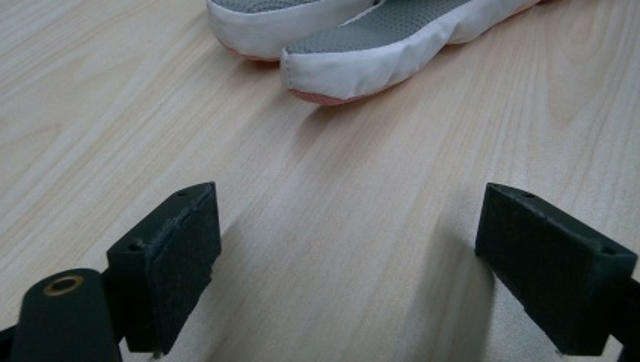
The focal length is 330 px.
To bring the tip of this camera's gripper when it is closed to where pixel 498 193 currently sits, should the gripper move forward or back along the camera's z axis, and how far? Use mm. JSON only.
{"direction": "back", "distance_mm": 35}

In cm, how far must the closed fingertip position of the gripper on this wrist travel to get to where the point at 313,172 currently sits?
1.6

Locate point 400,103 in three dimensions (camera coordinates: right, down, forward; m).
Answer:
(0.033, -0.031, 0.131)

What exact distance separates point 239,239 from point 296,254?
19 mm

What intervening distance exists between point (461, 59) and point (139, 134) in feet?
0.45

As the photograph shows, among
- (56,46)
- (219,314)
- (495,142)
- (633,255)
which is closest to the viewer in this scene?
(633,255)

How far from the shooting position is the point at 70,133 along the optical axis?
12.4 cm

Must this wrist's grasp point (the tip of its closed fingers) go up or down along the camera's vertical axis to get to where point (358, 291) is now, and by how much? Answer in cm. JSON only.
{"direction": "down", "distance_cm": 2.7}

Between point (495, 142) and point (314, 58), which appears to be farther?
point (495, 142)

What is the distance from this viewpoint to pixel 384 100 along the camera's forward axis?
13.2 cm

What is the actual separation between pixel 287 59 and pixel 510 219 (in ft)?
0.24

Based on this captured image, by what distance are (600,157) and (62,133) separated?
20.2 cm

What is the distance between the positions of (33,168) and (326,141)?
10.6cm

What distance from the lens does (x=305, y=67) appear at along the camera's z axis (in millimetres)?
98

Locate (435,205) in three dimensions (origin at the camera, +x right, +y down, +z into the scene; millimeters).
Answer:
(40, 9, 110)

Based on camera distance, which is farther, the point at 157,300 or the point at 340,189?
the point at 340,189

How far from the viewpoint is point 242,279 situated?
0.10 meters

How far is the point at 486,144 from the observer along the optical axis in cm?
12.2

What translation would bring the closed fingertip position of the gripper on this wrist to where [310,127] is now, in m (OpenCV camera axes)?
(-0.014, -0.027, 0.013)

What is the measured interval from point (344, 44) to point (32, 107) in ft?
0.41

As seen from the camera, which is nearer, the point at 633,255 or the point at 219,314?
the point at 633,255

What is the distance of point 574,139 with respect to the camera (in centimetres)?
12.4

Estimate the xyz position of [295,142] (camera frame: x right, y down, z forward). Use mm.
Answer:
(-9, -14, 122)

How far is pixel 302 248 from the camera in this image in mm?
103

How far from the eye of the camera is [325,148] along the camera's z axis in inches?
4.76

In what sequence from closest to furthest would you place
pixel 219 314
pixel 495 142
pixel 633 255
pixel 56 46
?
1. pixel 633 255
2. pixel 219 314
3. pixel 495 142
4. pixel 56 46

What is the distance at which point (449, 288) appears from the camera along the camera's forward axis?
98mm
